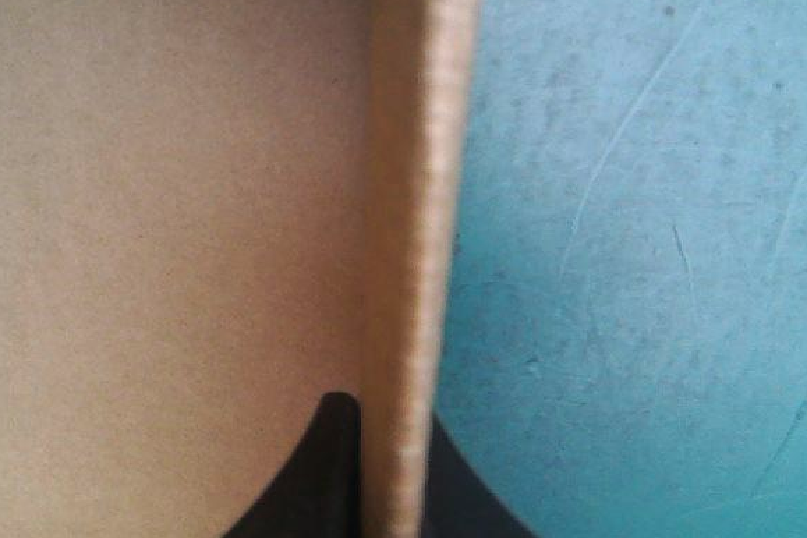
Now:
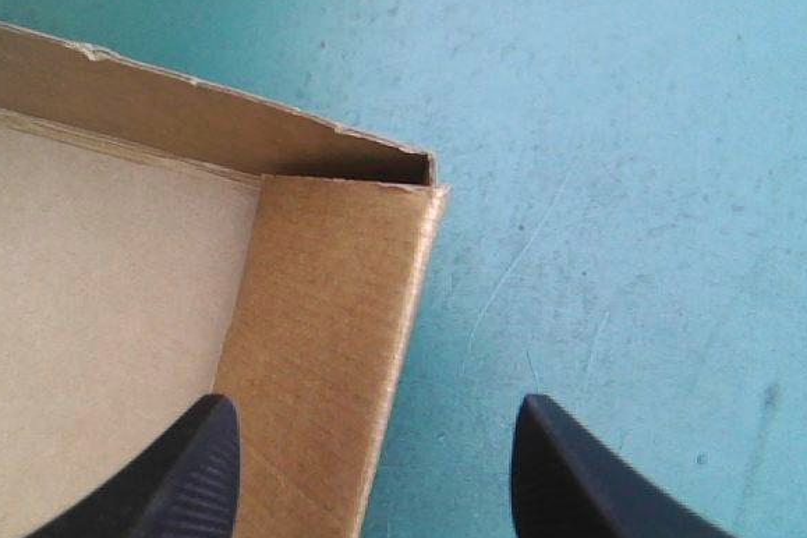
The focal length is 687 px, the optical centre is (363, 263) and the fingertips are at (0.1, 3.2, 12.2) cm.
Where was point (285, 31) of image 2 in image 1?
out of view
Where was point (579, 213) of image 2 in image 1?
out of view
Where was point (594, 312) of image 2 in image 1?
[792, 152]
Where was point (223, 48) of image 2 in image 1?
out of view
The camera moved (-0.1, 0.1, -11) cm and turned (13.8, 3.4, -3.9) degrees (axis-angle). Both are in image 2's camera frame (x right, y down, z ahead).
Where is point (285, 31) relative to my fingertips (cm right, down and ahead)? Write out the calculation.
In image 1: out of view, so can't triangulate
Depth ≈ 29.4 cm
Right of the camera = (x - centre x) × depth / focal length = (285 - 363) × 29.4 / 687 = -3.3 cm
Down from the camera = (y - centre y) × depth / focal length = (31 - 263) × 29.4 / 687 = -9.9 cm
Offset = (right, down, depth) - fingertips = (-3.3, -9.9, 29.4) - (0.1, 3.2, 12.2) = (-3.4, -13.1, 17.2) cm
Would closing now pinch that exact spot? no
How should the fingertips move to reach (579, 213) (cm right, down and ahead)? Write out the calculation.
In image 1: out of view, so can't triangulate
Depth ≈ 28.8 cm
Right of the camera = (x - centre x) × depth / focal length = (579 - 363) × 28.8 / 687 = 9.1 cm
Down from the camera = (y - centre y) × depth / focal length = (213 - 263) × 28.8 / 687 = -2.1 cm
Offset = (right, down, depth) - fingertips = (9.1, -2.1, 28.8) - (0.1, 3.2, 12.2) = (9.0, -5.3, 16.6) cm
Would closing now pinch that exact spot? no
